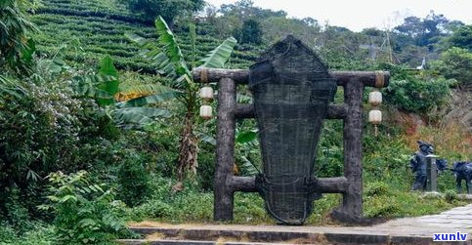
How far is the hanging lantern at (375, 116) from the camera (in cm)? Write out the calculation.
Edges: (375, 109), (375, 124)
Physical span ≈ 18.1 cm
Apparent span = 124 - 109 = 15 px
Focal length ≈ 660 px
Distance from the camera = focal length · physical span / apparent span = 660 · 18.1 / 15 = 796.4 cm
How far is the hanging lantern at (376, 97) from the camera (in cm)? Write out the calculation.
Edges: (375, 91), (375, 106)
Physical span ≈ 18.5 cm
Apparent span = 106 - 91 = 15 px
Distance from the camera = focal length · physical span / apparent span = 660 · 18.5 / 15 = 814.0 cm
